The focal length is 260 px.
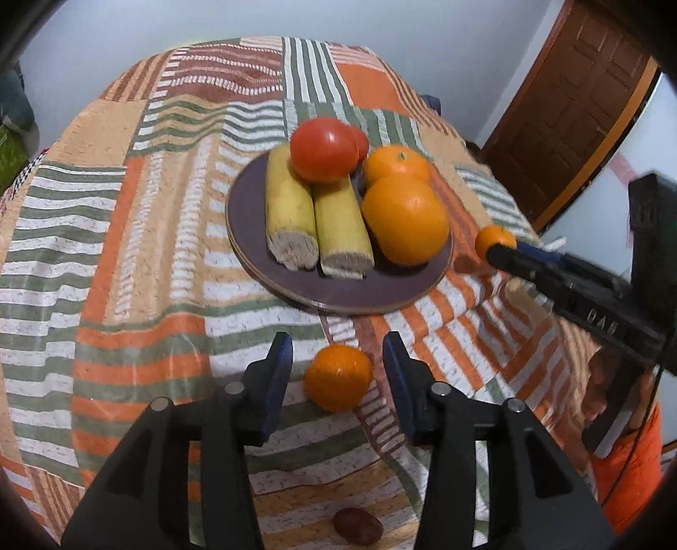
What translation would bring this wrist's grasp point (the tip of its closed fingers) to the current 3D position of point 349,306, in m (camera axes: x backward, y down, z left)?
(-0.031, -0.014, -0.006)

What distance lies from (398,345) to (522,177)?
6.906 ft

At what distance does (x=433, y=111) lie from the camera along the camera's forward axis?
1.530 feet

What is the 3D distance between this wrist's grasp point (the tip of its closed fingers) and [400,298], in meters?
0.06

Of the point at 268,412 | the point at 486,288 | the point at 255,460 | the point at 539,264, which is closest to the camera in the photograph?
the point at 268,412

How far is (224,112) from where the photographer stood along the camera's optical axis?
0.817 ft

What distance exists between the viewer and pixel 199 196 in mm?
174

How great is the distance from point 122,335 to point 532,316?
343 millimetres

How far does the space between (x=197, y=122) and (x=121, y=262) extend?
0.639 feet

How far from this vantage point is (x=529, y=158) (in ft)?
4.64

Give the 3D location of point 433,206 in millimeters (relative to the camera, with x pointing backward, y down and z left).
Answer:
(-165, -45, -64)

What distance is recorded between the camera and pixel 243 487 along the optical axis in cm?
4.2

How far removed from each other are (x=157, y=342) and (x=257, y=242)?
9.6cm

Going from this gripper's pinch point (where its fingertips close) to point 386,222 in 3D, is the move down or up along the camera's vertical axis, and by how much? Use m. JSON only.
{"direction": "up", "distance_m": 0.067}

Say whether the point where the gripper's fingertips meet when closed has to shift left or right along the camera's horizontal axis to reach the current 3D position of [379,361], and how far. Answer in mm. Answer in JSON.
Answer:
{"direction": "right", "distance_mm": 25}

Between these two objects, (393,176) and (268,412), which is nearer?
(268,412)

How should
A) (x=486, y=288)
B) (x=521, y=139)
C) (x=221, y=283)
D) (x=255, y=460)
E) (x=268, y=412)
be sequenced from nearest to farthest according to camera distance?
(x=268, y=412) → (x=255, y=460) → (x=221, y=283) → (x=486, y=288) → (x=521, y=139)

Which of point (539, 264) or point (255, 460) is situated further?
point (539, 264)

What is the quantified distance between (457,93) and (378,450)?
77.48 inches

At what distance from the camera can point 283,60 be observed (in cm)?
34.8

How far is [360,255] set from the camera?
164mm

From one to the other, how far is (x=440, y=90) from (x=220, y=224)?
5.783 ft

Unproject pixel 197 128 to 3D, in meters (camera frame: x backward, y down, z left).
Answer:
(-0.236, -0.169, 0.166)

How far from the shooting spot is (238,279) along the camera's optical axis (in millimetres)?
167

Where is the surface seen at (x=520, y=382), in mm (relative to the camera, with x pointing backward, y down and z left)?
(-156, 87, -143)

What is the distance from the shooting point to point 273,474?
4.02 inches

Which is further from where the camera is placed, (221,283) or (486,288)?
(486,288)
